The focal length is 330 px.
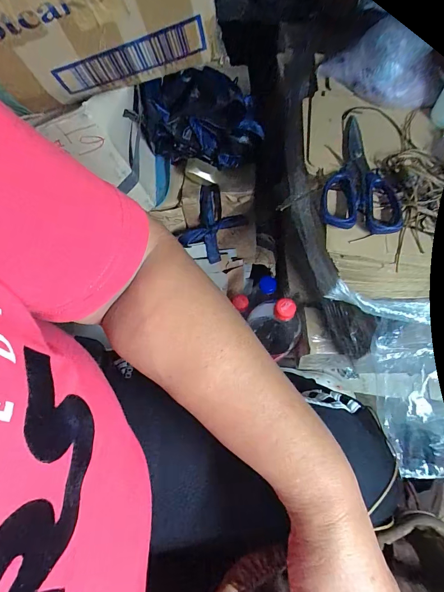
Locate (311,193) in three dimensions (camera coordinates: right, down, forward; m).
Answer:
(0.099, -0.114, 0.366)

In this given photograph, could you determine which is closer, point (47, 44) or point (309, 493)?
point (309, 493)

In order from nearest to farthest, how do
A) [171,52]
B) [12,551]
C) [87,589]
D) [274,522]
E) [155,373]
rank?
[12,551] < [87,589] < [155,373] < [274,522] < [171,52]

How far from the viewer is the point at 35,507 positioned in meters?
0.125

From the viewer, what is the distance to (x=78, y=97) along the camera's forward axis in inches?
14.49

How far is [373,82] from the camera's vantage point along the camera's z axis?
0.405m

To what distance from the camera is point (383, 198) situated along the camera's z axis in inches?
14.08

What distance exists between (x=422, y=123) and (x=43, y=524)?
1.750 ft

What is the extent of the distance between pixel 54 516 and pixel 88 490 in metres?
0.028

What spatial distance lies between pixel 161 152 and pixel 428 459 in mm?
543

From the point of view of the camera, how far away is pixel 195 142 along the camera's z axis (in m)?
0.472

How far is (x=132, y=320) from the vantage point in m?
0.210

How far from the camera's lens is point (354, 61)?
419 mm

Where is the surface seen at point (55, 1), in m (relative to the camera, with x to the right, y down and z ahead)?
(-0.138, -0.245, 0.274)

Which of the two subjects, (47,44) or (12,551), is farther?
(47,44)

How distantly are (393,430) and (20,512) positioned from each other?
387 millimetres

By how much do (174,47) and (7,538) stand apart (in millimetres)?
417

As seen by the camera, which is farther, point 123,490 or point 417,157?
point 417,157

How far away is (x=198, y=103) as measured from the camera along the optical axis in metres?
0.428

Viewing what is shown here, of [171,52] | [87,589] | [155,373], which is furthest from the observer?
[171,52]

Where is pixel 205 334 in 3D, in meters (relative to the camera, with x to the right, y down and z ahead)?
(-0.010, 0.024, 0.203)

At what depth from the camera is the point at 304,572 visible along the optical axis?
18.4 centimetres

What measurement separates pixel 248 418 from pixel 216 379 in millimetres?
30
